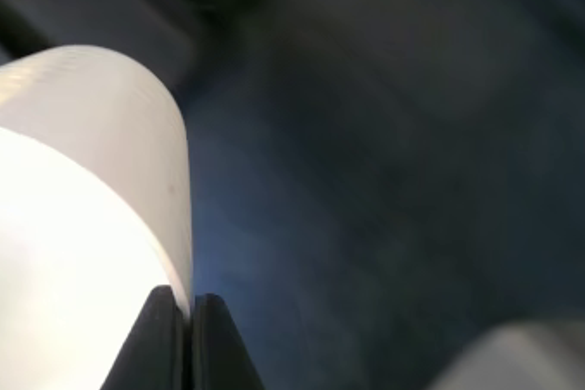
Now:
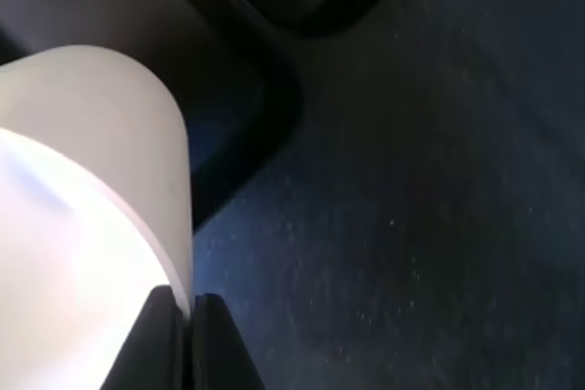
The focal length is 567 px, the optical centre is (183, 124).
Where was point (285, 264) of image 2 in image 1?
[217, 169]
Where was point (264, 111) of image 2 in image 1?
[197, 67]
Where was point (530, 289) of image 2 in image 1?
[383, 179]
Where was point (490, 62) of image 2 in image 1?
[338, 30]
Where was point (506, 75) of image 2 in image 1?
[349, 37]
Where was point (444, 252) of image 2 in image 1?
[322, 156]
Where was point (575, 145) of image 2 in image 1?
[400, 80]
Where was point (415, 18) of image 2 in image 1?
[287, 4]
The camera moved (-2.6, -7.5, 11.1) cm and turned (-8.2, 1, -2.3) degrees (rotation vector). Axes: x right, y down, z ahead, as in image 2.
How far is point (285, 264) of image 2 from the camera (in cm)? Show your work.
Match in image 1: (217, 169)
Lens distortion: small
Without the rotation = (217, 169) rotated by (8.2, -1, 2.3) degrees = (207, 89)
Disparity in y = 89 − 264 = -175 px
Pixels from centre = 89 − 124 = -35 px
Depth = (focal length × move down − pixels from centre × move ahead) ÷ disparity = (567 × (-7.5) − (-35) × 11.1) ÷ (-175) = (-4252.5 − (-388.5)) ÷ (-175) = -3864 ÷ (-175) = 22.1 cm
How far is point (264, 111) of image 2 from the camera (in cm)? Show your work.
Match in image 1: (197, 67)
Lens distortion: small
Without the rotation = (197, 67) rotated by (8.2, -1, 2.3) degrees = (191, -16)
Disparity in y = -16 − 111 = -127 px
Pixels from centre = -16 − 124 = -140 px
Depth = (focal length × move down − pixels from centre × move ahead) ÷ disparity = (567 × (-7.5) − (-140) × 11.1) ÷ (-127) = (-4252.5 − (-1554)) ÷ (-127) = -2698.5 ÷ (-127) = 21.2 cm
